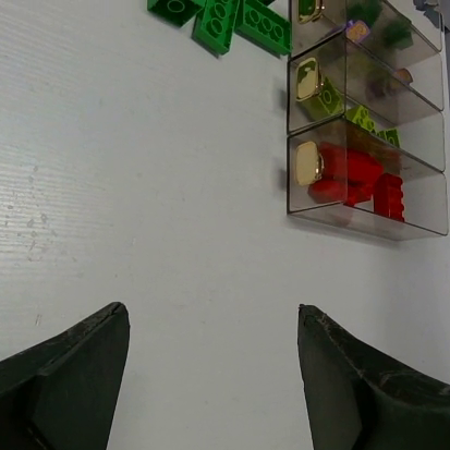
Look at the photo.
**Question:** Is the small green plastic brick located at (258, 24) within 40 cm of the gripper fingertips along a straight line?
a) Yes
b) No
**Answer:** a) Yes

**Question:** Is the green lego located at (215, 24) offset from the gripper's forward axis by more than 4 cm?
a) Yes
b) No
**Answer:** b) No

